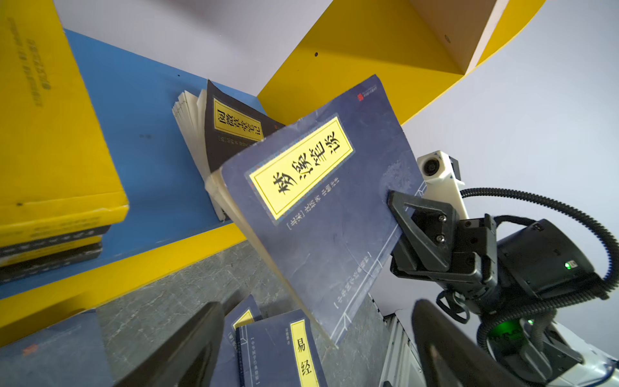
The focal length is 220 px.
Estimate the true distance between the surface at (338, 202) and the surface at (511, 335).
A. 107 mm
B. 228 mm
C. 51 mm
B

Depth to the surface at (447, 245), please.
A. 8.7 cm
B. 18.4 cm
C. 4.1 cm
B

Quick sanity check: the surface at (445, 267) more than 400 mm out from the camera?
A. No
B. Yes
A

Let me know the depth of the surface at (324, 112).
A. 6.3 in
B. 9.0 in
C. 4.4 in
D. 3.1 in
A

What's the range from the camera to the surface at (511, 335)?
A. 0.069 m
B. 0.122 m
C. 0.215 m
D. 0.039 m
C

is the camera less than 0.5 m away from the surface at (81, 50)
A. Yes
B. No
A

